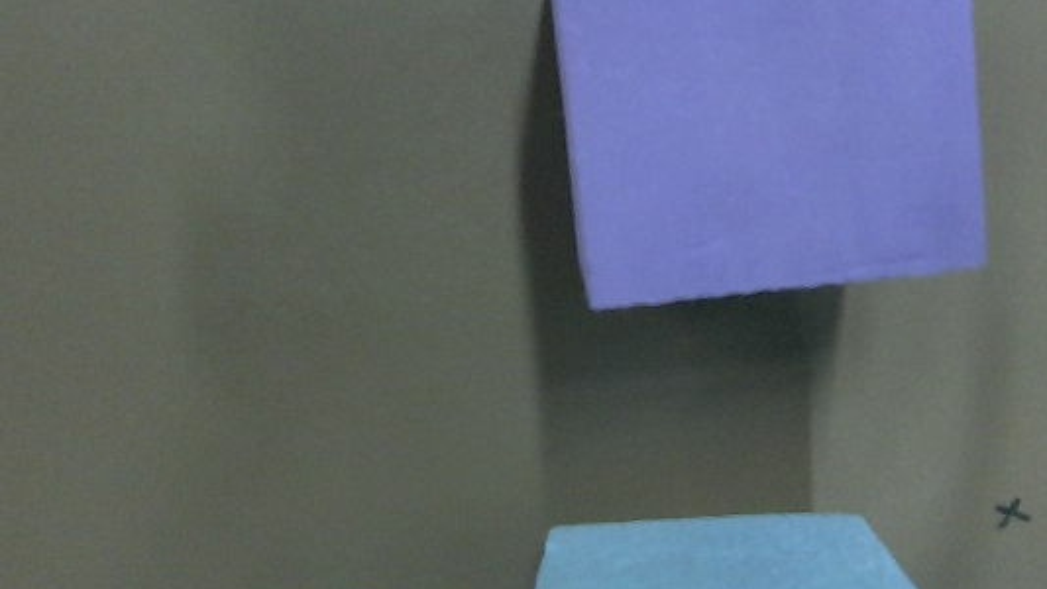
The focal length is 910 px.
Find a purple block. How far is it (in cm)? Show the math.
Position in the image: (767, 87)
Edges: (563, 99), (974, 65)
Size in the image = sqrt((974 - 563)^2 + (99 - 65)^2) = 412 px
True size ≈ 6.0 cm
Distance = focal length * true size / size in the image = 910 * 6.0 / 412 = 13.3 cm
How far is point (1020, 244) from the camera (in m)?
0.20
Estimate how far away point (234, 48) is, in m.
0.18
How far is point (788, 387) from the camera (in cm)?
19.5
